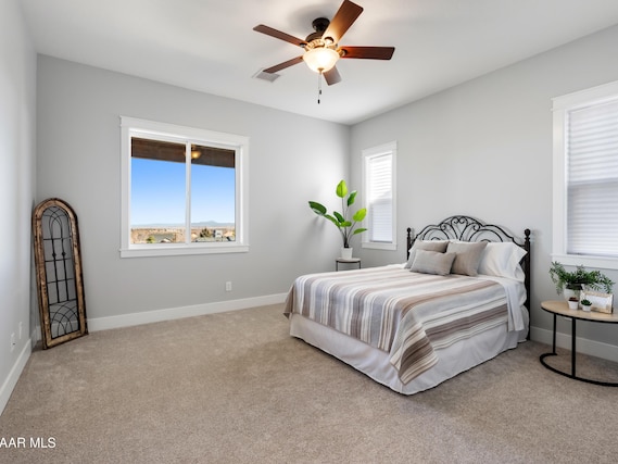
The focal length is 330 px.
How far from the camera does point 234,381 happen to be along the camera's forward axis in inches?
98.2

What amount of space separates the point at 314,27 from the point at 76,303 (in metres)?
3.67

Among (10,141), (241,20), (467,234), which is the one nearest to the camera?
(10,141)

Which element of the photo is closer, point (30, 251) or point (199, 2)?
point (199, 2)

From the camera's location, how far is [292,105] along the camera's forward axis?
488cm

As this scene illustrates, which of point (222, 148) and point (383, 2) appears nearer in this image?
point (383, 2)

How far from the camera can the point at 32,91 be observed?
3.09m

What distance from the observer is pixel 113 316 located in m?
3.72

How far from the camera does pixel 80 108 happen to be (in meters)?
3.54

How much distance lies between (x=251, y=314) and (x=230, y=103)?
290 cm

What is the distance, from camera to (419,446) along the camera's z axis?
180 centimetres

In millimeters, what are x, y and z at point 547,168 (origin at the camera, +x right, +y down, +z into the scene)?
(2384, -630, 3424)

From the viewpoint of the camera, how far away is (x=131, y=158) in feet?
13.2

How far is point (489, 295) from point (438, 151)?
2.21 m

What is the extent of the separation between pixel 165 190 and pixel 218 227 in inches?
34.1

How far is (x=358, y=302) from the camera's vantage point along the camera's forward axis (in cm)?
272

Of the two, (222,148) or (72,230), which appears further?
(222,148)

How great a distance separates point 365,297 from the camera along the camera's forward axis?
2.69 meters

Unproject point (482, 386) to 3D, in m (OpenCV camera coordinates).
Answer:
(1.27, 1.13, 2.49)

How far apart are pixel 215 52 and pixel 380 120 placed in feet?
9.32

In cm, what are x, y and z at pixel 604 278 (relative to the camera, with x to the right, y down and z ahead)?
(241, 38, 281)

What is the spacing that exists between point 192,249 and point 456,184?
349 cm

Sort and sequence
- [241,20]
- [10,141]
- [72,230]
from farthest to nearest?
[72,230], [241,20], [10,141]
